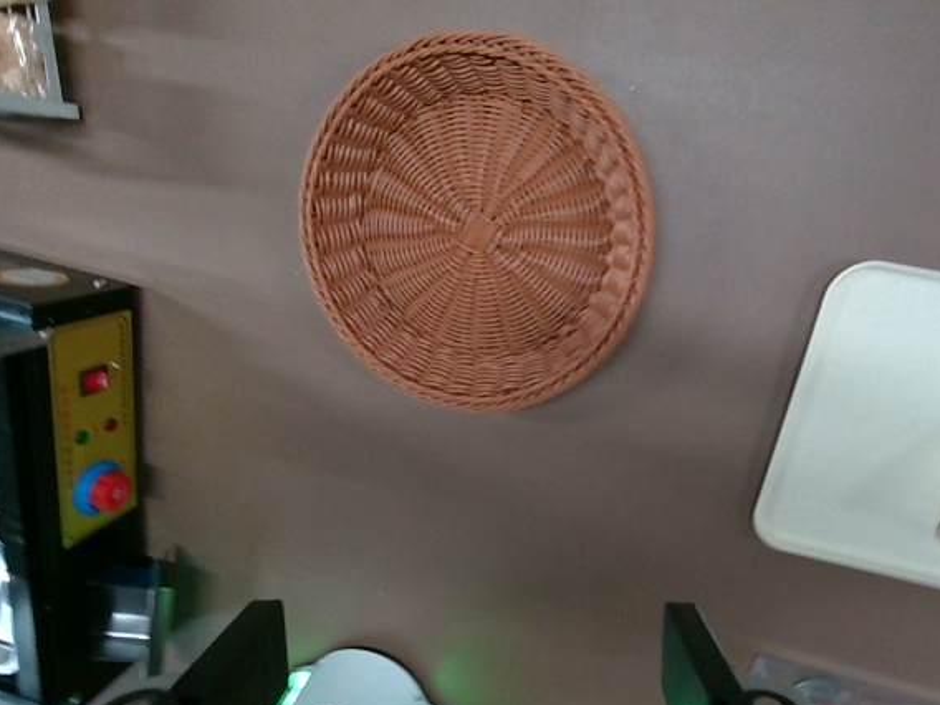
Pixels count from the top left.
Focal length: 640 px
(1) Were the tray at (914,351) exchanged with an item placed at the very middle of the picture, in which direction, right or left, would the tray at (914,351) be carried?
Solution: left
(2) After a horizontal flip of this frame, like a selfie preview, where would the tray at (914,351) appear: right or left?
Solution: left
